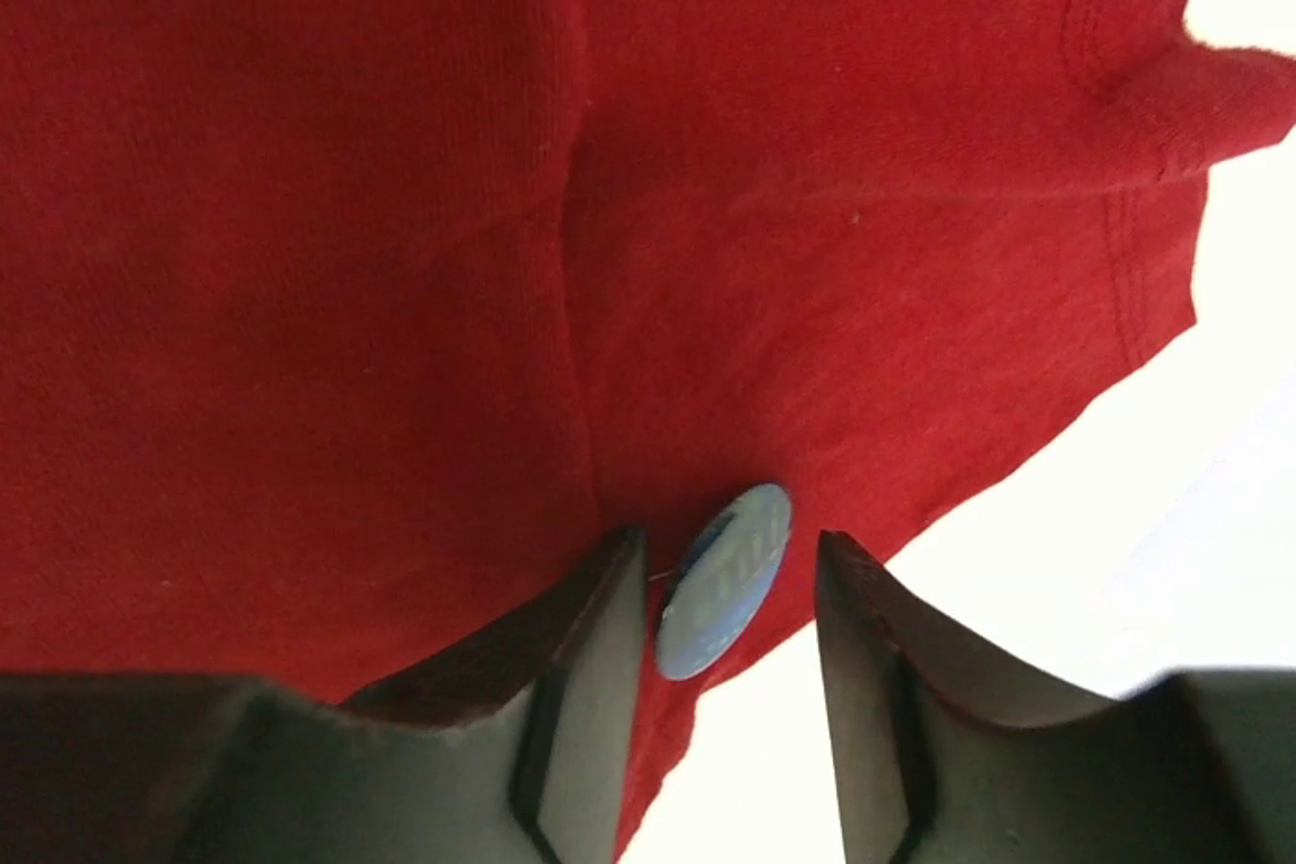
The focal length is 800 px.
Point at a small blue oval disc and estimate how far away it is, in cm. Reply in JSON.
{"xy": [734, 553], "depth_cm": 14.7}
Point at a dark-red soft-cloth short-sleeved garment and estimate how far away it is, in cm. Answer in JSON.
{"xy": [460, 279], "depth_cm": 9.4}
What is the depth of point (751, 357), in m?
0.134
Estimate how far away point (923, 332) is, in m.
0.157
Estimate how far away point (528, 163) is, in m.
0.089
